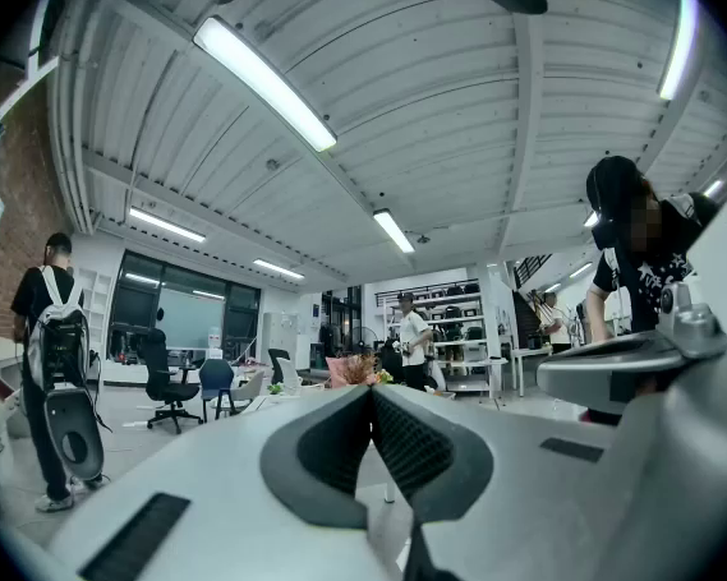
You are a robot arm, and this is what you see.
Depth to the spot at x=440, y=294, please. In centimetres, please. 371.3 cm
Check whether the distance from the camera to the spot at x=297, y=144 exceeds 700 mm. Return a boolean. true
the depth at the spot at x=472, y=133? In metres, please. 1.382 m
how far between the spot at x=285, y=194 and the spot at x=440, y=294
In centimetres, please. 321.4 cm
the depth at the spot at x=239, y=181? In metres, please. 1.891 m
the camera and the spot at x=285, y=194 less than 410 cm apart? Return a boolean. true
